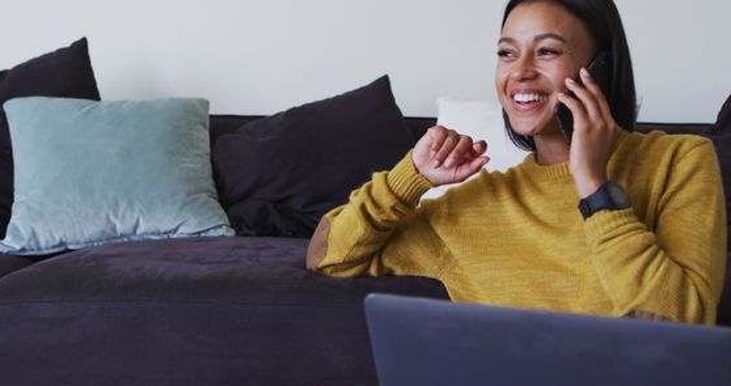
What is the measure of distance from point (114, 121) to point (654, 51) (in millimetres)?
1713

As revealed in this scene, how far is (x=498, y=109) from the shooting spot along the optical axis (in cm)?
275

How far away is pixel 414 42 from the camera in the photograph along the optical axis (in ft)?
10.4

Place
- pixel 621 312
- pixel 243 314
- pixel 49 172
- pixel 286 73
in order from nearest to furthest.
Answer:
pixel 621 312 < pixel 243 314 < pixel 49 172 < pixel 286 73

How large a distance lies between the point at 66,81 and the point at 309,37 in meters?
0.81

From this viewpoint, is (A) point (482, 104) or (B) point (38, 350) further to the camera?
(A) point (482, 104)

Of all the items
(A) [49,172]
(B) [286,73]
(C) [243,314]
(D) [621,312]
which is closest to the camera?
(D) [621,312]

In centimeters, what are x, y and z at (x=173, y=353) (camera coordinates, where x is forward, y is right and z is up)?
(205, -41, -35)

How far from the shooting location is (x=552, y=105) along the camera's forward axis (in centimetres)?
148

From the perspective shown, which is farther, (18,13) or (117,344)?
(18,13)

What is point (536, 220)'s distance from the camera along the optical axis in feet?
4.90

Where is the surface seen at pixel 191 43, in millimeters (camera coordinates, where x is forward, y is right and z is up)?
(3301, -604, 520)

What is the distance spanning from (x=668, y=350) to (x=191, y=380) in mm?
1431

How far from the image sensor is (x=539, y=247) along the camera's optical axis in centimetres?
146

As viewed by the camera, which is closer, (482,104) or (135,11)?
(482,104)

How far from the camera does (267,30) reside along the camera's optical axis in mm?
3249

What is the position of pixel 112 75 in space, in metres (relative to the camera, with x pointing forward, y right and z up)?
(3.37, -0.90, 0.42)

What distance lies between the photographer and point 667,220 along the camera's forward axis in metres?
1.33

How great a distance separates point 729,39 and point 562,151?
1.74 metres

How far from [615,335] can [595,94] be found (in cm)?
63

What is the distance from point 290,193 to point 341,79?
62cm

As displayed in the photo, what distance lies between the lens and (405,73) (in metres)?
3.19

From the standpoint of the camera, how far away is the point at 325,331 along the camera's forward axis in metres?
1.99
